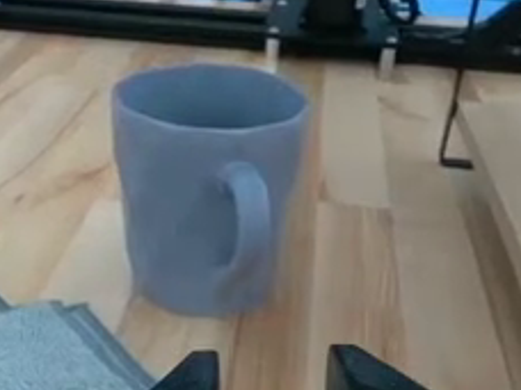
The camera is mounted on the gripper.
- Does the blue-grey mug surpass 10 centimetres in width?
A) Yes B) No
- B
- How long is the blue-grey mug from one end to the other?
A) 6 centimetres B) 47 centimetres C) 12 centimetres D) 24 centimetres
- C
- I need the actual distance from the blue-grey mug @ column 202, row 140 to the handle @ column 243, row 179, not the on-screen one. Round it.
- 2 centimetres
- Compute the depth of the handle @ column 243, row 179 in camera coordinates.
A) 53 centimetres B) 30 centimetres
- B
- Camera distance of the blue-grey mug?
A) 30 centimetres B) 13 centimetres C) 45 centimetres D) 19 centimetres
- A
